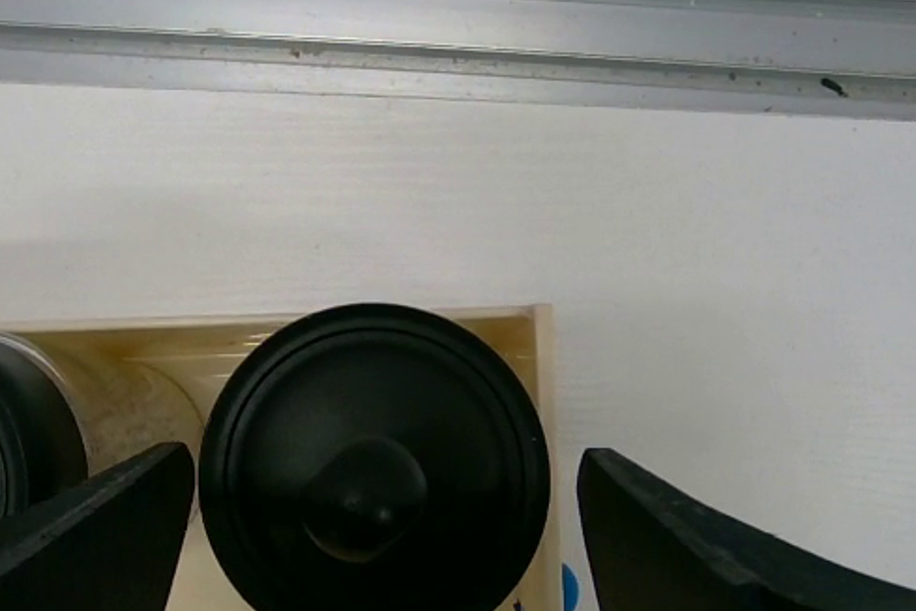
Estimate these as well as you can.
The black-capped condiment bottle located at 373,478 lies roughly 2.3 inches from the fingertips.
